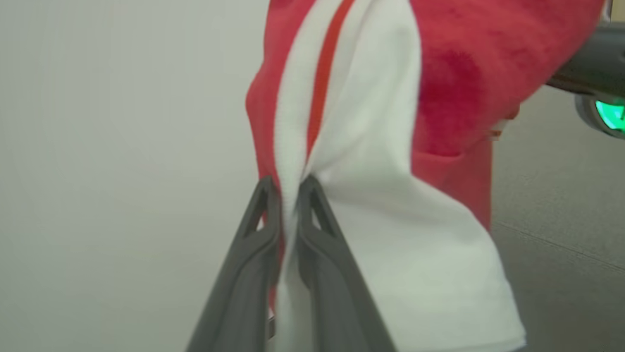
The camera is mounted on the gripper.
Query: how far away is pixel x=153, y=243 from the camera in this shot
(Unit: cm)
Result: 54.6 cm
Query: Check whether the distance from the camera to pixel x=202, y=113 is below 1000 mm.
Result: yes
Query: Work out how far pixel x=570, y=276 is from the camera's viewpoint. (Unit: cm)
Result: 41.3 cm
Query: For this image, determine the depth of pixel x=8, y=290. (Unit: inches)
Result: 17.3 in
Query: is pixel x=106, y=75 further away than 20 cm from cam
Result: yes
